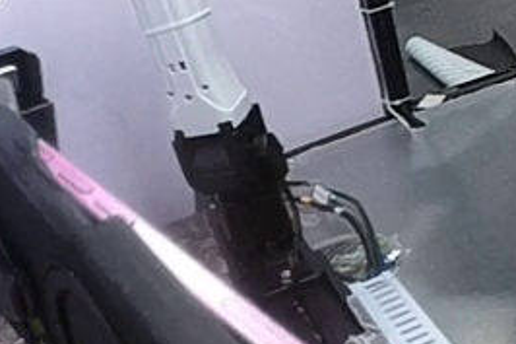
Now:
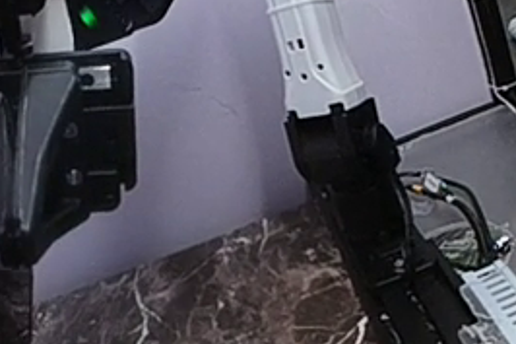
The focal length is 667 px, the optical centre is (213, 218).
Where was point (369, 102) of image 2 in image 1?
[255, 109]
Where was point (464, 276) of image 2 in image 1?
[351, 287]
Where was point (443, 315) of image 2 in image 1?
[330, 326]
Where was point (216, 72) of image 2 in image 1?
[107, 81]
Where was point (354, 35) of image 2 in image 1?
[247, 47]
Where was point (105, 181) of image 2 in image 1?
moved
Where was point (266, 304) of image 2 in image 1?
hidden
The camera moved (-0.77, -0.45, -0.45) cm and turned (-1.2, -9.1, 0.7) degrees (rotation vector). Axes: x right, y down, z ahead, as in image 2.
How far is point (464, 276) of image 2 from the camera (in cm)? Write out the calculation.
Match in image 1: (351, 287)
Lens distortion: too large to triangulate
Estimated depth ≈ 54.9 cm
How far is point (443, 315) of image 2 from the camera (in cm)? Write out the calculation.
Match in image 1: (330, 326)
Lens distortion: too large to triangulate
Estimated depth ≈ 51.7 cm
